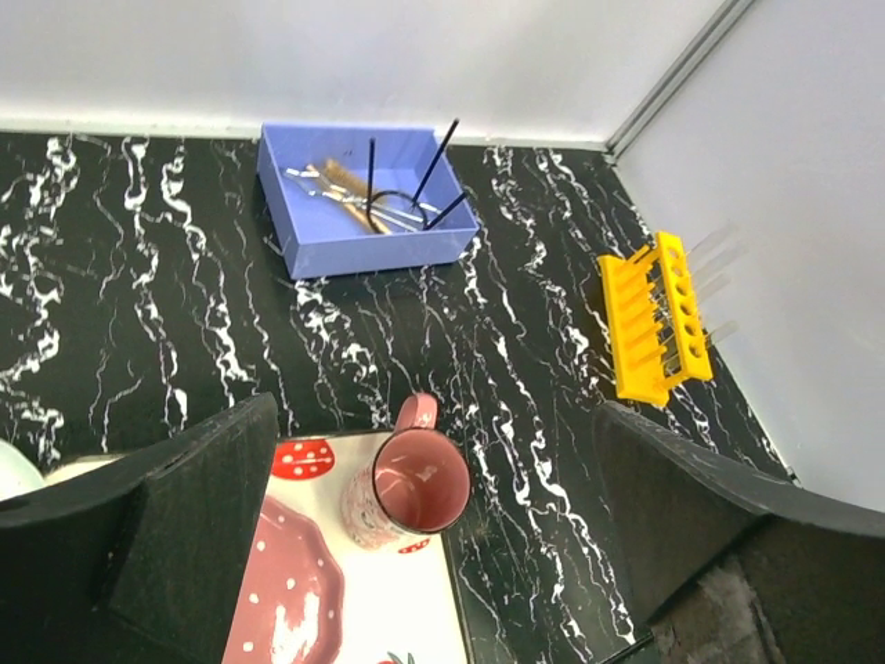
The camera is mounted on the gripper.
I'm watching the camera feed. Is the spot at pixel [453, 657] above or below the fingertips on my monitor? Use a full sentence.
The spot at pixel [453, 657] appears below the fingertips in the image.
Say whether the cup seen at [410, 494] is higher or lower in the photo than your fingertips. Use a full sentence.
The cup seen at [410, 494] is lower in the photo.
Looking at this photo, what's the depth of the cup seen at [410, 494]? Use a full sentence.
The cup seen at [410, 494] has a depth from the camera of 21.0 inches.
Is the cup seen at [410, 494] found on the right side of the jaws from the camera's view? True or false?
false
